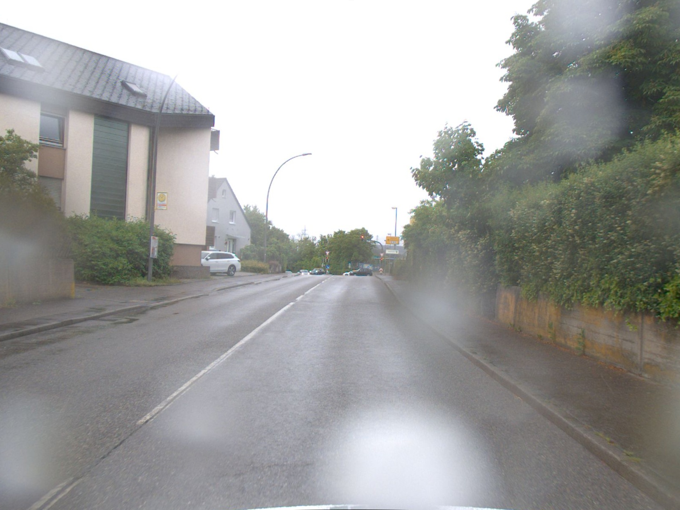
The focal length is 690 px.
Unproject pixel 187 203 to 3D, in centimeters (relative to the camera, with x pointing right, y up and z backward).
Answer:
(-846, 269, -3807)

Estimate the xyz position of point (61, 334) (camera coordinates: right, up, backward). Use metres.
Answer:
(-5.08, -1.38, -12.61)

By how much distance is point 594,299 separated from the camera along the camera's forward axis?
10212mm

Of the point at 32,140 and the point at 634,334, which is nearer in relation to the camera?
the point at 634,334

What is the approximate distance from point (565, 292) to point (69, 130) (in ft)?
84.0

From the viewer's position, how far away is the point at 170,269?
31579mm

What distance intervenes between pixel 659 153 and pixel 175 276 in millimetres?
26369

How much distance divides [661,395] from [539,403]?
1.36 meters

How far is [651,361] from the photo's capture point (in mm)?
8516

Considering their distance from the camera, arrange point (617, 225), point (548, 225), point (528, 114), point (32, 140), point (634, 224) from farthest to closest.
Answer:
point (32, 140)
point (528, 114)
point (548, 225)
point (617, 225)
point (634, 224)

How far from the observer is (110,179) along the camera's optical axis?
107 ft

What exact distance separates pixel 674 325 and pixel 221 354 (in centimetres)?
635

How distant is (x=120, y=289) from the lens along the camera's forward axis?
2546 centimetres

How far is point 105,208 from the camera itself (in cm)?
3247

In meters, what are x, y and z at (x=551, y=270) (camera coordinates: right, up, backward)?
(3.83, -0.28, -12.40)

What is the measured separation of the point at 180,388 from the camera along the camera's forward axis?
26.0 ft

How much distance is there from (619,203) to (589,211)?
3.29ft

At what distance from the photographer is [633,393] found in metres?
7.37

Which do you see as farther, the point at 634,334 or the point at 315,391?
the point at 634,334

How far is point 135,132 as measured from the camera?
33442 mm

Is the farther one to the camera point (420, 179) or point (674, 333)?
point (420, 179)

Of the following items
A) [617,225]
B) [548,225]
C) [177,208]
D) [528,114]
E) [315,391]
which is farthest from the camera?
[177,208]

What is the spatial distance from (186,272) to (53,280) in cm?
1814
